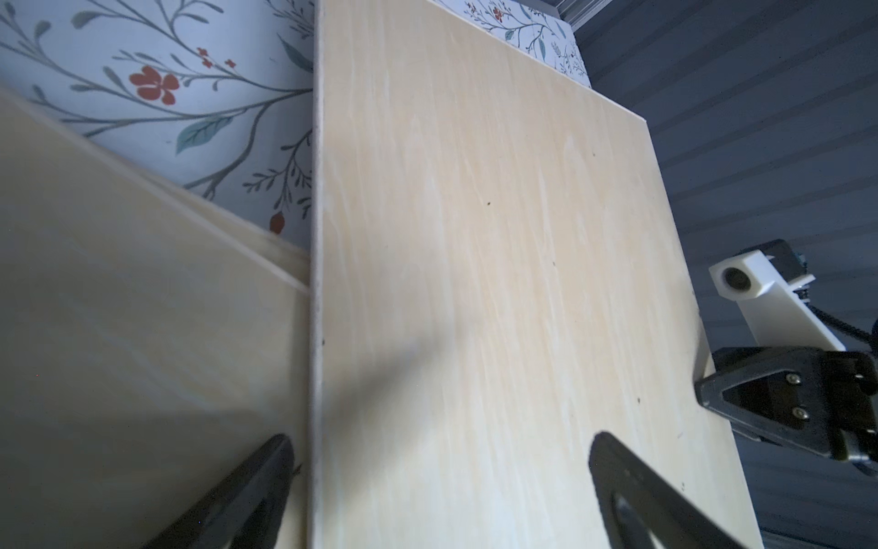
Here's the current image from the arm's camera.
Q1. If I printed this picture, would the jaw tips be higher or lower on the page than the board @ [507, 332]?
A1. The jaw tips are lower in the picture.

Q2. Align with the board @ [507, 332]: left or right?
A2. Confirmed: right.

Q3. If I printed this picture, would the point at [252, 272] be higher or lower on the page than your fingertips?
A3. In the picture, the point at [252, 272] appears higher than the fingertips.

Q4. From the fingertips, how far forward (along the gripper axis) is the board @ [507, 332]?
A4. I'd say 0.06 meters.

